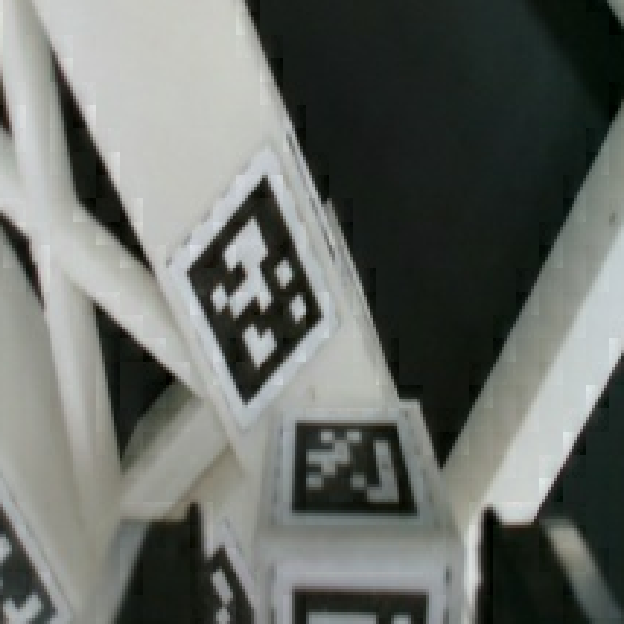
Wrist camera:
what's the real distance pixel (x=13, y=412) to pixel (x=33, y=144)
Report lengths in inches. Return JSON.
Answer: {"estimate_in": 1.4}
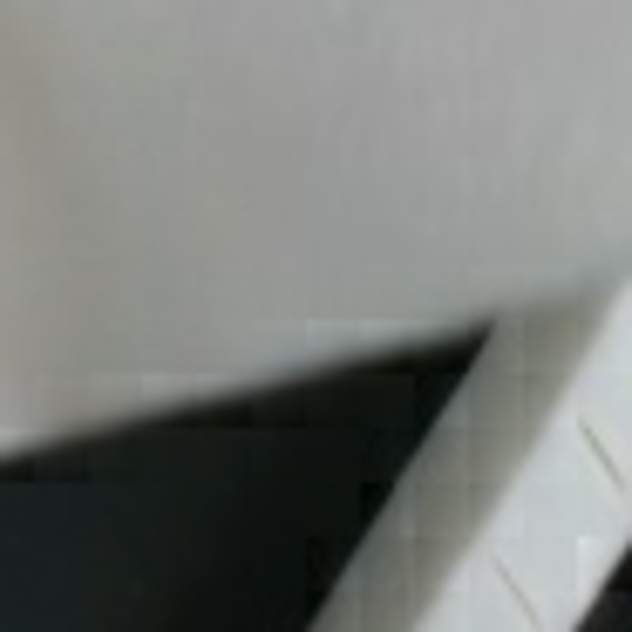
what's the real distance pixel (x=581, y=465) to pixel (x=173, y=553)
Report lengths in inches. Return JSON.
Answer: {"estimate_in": 3.1}
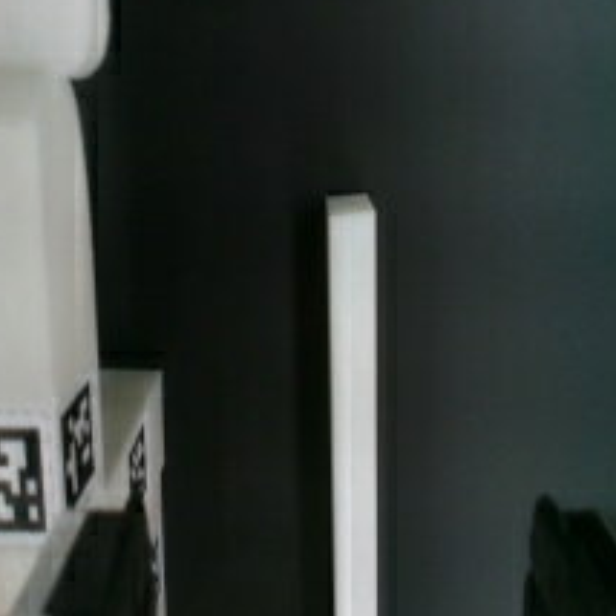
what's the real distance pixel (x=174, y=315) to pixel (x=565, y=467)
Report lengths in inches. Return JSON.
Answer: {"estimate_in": 8.5}
